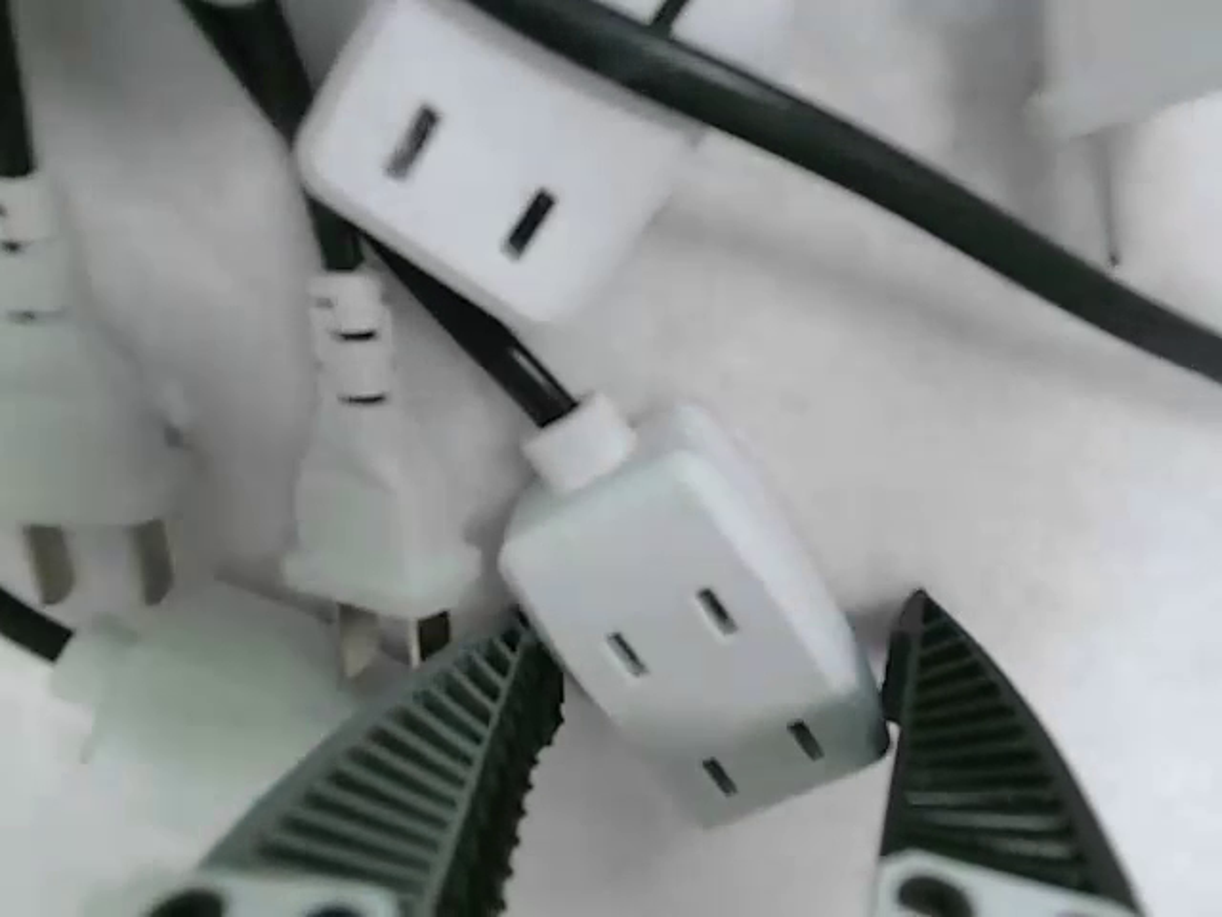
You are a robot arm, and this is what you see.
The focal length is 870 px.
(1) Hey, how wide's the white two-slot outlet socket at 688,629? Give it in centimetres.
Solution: 3.4 centimetres.
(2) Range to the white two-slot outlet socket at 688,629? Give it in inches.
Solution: 4.3 inches.
